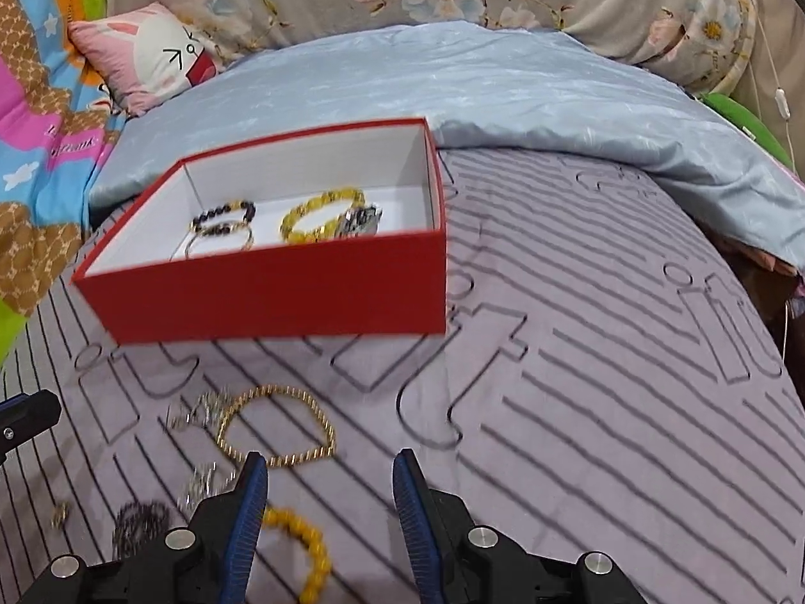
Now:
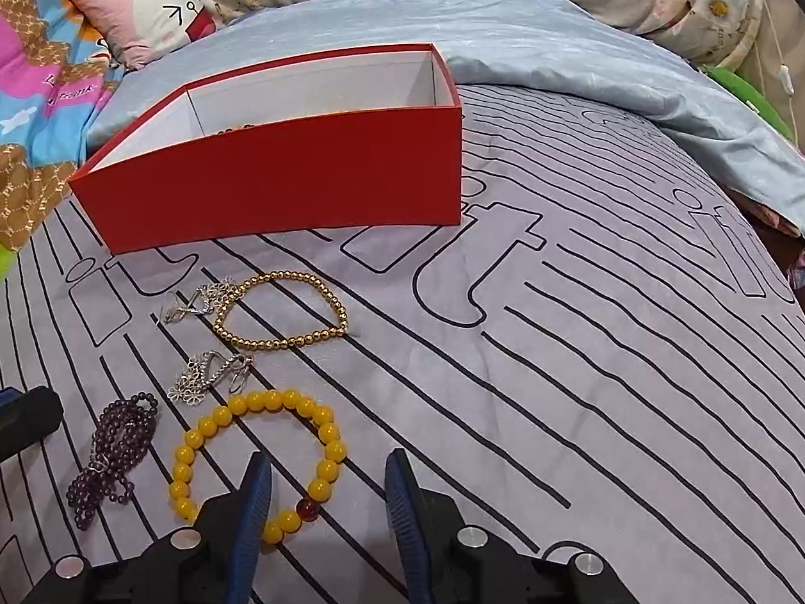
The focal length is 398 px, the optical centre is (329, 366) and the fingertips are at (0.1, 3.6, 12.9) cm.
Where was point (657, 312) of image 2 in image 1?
[630, 418]
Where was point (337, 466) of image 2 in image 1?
[324, 577]
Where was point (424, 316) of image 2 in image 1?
[405, 437]
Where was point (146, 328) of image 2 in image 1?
[154, 432]
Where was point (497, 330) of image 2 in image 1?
[472, 452]
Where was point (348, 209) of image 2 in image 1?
[339, 319]
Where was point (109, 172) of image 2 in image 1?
[110, 278]
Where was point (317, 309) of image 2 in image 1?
[308, 427]
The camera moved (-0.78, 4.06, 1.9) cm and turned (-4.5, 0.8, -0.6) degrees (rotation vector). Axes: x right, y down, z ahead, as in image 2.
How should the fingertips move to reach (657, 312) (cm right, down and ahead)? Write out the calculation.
Same point in image 1: (630, 418)
Lens distortion: too large to triangulate
Depth ~ 13.9 cm
Right of the camera ~ 15.5 cm
Down from the camera ~ -2.5 cm
Offset = (right, down, depth) - fingertips = (15.5, -2.5, 13.9) - (0.1, 3.6, 12.9) = (15.4, -6.1, 1.0) cm
Between the fingers? no
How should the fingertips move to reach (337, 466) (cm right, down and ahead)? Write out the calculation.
Same point in image 1: (324, 577)
Lens distortion: too large to triangulate
Depth ~ 13.3 cm
Right of the camera = (x - centre x) * depth / focal length = (337 - 329) * 13.3 / 398 = 0.3 cm
Down from the camera = (y - centre y) * depth / focal length = (466 - 366) * 13.3 / 398 = 3.3 cm
Offset = (right, down, depth) - fingertips = (0.3, 3.3, 13.3) - (0.1, 3.6, 12.9) = (0.2, -0.3, 0.4) cm
Between the fingers? yes
